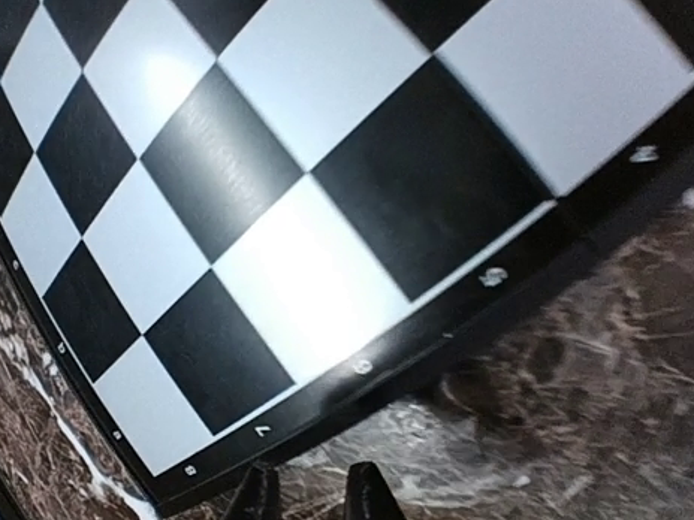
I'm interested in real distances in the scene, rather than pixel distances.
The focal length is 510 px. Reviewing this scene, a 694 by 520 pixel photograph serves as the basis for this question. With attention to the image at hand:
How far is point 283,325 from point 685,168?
3.23 inches

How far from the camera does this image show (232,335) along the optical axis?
11.1 centimetres

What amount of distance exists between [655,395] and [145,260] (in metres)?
0.12

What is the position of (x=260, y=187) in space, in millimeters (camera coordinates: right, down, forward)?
(-17, -14, 101)

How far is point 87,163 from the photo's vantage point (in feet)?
0.39

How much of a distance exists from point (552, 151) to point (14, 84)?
147mm

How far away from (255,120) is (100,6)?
57 mm

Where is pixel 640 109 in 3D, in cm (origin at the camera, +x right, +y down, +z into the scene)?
(4.8, -2.3, 7.2)

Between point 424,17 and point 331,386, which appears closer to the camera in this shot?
point 424,17

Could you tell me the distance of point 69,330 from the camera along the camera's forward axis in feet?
0.44

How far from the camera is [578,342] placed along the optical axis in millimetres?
99

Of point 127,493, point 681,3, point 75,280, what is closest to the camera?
point 681,3

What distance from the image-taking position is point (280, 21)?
91 mm

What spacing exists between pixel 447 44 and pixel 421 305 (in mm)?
47

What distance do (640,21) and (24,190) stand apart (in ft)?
0.52

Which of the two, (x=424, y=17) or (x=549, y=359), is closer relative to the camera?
(x=424, y=17)

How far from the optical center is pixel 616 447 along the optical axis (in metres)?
0.10

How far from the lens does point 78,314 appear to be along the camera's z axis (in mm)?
132

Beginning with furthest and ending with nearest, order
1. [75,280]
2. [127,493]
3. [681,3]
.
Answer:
1. [127,493]
2. [75,280]
3. [681,3]

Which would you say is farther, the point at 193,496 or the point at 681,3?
the point at 193,496

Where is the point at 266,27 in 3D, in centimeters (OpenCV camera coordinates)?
(-1.5, -4.6, 9.3)

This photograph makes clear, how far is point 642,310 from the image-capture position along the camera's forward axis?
0.09 m

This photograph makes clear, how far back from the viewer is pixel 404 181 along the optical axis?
90 mm
